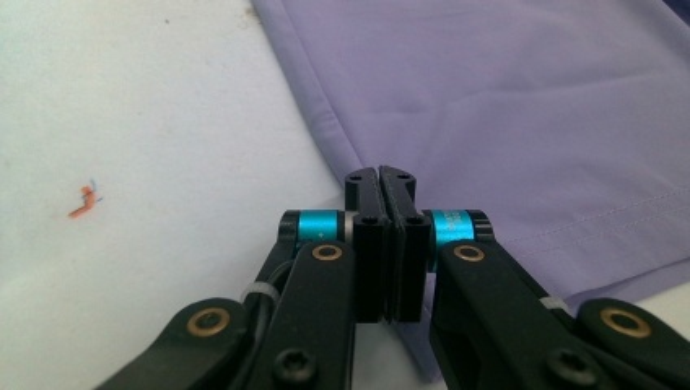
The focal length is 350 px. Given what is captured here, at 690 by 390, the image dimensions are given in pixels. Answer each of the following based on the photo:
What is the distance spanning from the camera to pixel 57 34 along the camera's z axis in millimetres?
151

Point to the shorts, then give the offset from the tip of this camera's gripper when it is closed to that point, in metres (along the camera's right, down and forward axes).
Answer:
[503,104], offset (0.058, -0.046, 0.036)

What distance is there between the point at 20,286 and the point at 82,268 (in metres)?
0.015

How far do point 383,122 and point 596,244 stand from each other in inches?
3.22

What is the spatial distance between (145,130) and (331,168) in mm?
69

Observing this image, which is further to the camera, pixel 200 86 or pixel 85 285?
pixel 200 86

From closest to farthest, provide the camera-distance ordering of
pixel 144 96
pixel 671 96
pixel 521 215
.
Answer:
pixel 521 215 → pixel 144 96 → pixel 671 96

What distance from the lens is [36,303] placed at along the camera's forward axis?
0.318 feet

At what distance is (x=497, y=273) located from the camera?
0.066 m

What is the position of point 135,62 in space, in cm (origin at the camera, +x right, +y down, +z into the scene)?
(-8.7, -5.5, 14.6)

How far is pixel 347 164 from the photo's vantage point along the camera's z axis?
127mm

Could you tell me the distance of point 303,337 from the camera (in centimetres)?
5.2

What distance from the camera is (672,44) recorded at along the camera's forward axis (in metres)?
0.178

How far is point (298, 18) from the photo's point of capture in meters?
0.168

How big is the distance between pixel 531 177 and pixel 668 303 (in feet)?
0.173

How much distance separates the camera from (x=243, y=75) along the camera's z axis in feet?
0.481

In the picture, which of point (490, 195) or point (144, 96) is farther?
point (144, 96)

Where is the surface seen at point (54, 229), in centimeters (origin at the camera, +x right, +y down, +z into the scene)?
(-8.9, 1.1, 10.8)
